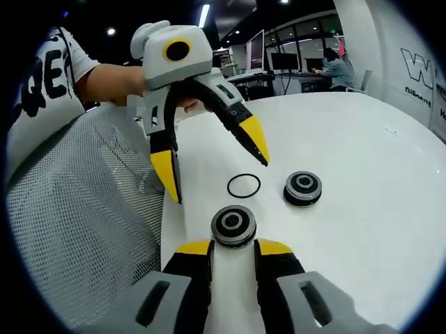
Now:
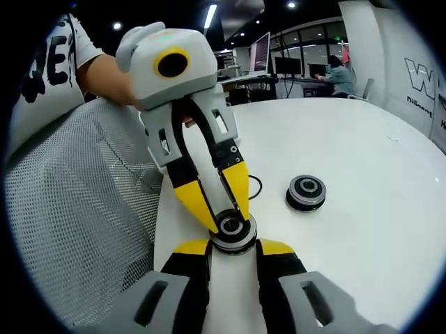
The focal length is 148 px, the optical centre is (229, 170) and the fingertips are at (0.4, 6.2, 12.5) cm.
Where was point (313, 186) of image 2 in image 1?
[309, 181]
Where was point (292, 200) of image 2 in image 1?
[289, 195]
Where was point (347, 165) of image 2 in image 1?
[343, 159]
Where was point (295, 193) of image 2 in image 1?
[292, 189]
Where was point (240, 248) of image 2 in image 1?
[241, 242]
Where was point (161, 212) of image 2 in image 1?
[166, 212]
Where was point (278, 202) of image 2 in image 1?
[276, 198]
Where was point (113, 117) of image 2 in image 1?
[114, 123]
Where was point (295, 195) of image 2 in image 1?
[292, 191]
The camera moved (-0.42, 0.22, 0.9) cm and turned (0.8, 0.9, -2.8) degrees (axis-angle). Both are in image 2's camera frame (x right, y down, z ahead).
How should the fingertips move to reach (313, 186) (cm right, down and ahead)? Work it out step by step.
In image 1: (309, 181)
Lens distortion: too large to triangulate
Depth ≈ 13.4 cm
Right of the camera ≈ 8.6 cm
Down from the camera ≈ 1.6 cm
Offset = (right, down, depth) - fingertips = (8.6, 1.6, 13.4) - (0.4, 6.2, 12.5) = (8.2, -4.6, 0.9) cm
If I closed now, would that point be between the fingertips? no
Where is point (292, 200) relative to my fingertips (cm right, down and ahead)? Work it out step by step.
In image 1: (289, 195)
Lens distortion: small
Without the rotation = (289, 195) rotated by (-0.8, -0.9, 2.8) degrees = (285, 200)
Disparity in x = 285 - 292 = -7 px, too small to triangulate
Depth ≈ 13.7 cm
Right of the camera ≈ 6.3 cm
Down from the camera ≈ 3.0 cm
Offset = (right, down, depth) - fingertips = (6.3, 3.0, 13.7) - (0.4, 6.2, 12.5) = (5.9, -3.2, 1.2) cm
If I closed now, would that point be between the fingertips? no
